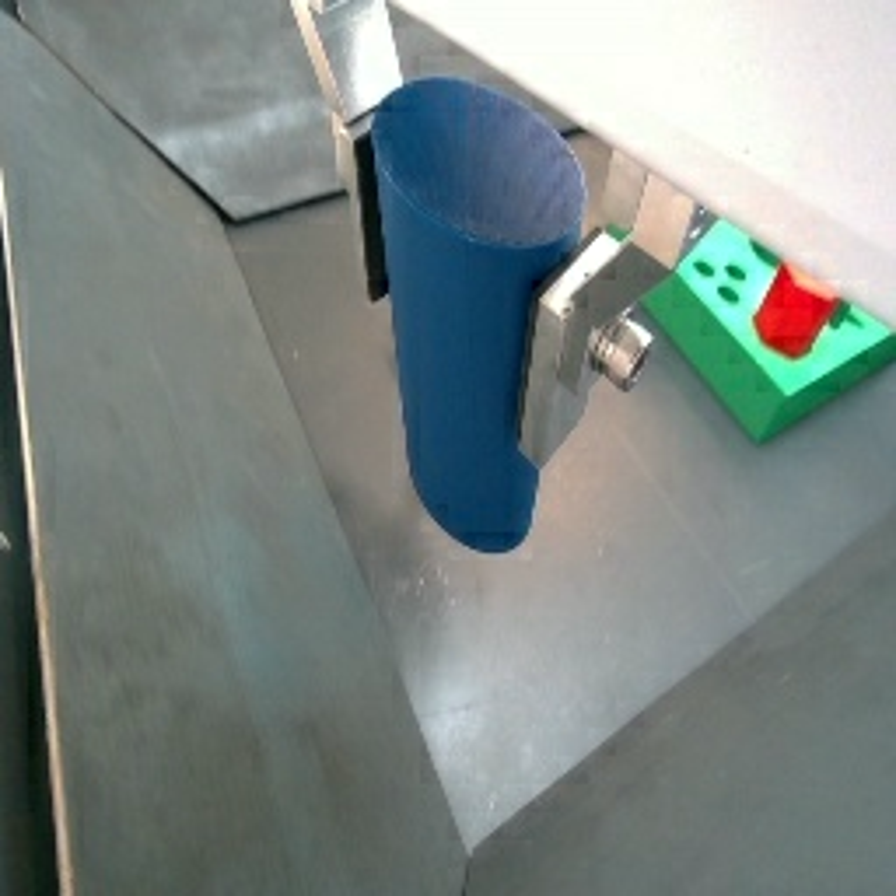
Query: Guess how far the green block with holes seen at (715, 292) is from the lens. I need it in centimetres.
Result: 51.0
